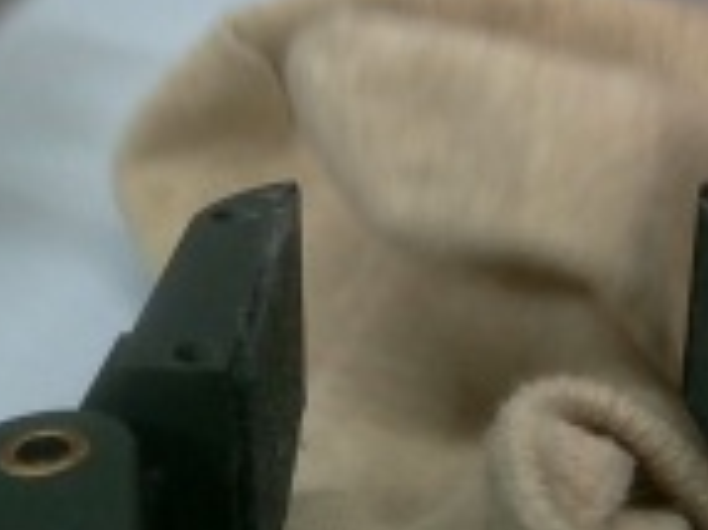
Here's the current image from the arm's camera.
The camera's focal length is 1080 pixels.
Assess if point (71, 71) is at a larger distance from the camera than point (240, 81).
Yes.

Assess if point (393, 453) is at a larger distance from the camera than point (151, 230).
No.

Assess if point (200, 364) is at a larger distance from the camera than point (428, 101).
No.

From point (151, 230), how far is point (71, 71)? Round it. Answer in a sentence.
As the crow flies, point (151, 230) to point (71, 71) is 0.07 m.

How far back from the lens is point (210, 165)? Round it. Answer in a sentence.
The scene depth at point (210, 165) is 0.16 m.

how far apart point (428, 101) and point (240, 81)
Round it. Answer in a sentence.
The Euclidean distance from point (428, 101) to point (240, 81) measures 0.05 m.

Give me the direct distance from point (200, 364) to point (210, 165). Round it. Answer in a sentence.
The straight-line distance between point (200, 364) and point (210, 165) is 0.09 m.

